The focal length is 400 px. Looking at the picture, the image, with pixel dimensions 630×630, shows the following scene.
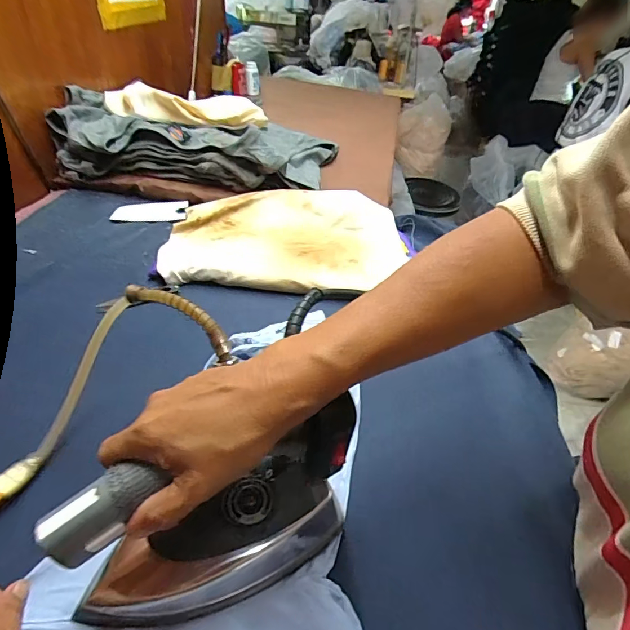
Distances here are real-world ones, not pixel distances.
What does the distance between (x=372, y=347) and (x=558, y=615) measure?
10.53 inches

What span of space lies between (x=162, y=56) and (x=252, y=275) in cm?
104.3

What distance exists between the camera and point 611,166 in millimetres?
196

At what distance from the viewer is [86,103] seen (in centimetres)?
84.0

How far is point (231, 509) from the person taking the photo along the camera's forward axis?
0.888 ft

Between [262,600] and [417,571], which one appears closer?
[262,600]

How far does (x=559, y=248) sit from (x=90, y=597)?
0.37m

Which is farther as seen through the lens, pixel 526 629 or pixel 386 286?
pixel 526 629

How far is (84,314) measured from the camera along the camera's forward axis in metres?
0.52

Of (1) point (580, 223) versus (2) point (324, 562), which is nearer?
(1) point (580, 223)

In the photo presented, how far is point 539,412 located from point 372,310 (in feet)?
0.99

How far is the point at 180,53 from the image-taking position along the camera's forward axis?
4.248ft

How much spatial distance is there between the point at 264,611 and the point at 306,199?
60.5 centimetres

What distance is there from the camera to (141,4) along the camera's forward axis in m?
1.07

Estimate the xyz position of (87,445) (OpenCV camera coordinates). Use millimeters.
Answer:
(-215, 124, 384)

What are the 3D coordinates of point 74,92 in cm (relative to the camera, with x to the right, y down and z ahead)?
(-48.6, -45.0, 81.7)

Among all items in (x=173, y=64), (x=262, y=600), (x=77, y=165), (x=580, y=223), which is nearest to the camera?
(x=580, y=223)

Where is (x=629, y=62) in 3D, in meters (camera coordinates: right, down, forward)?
(1.432, -1.147, 1.842)

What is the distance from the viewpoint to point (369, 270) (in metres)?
0.59

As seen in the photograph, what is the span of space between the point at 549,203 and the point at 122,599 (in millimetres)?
373

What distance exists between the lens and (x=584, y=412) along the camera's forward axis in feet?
5.01

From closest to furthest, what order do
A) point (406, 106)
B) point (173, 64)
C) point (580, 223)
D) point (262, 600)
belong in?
point (580, 223)
point (262, 600)
point (173, 64)
point (406, 106)

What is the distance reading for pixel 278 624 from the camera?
274 millimetres
